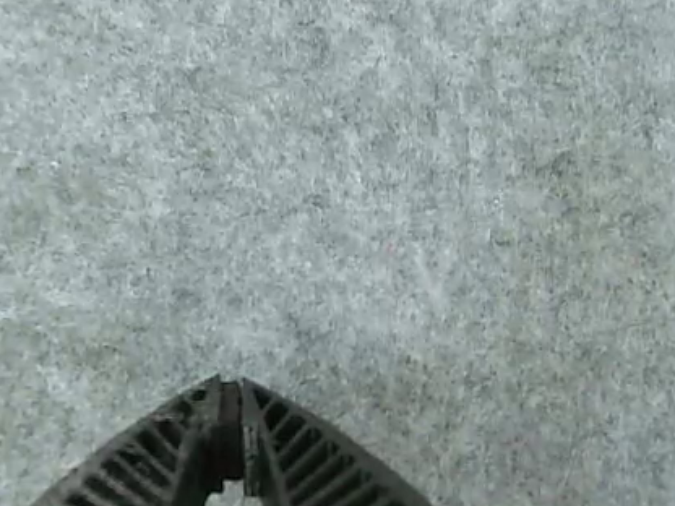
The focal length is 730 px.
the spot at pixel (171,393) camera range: 5.7 inches.
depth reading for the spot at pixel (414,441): 6.0 inches.
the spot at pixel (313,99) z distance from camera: 6.6 inches.
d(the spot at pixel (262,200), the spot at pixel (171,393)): 1.8 inches.
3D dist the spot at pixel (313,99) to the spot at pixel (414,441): 3.1 inches.
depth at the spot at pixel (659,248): 6.9 inches.
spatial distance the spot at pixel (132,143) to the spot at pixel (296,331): 2.1 inches.
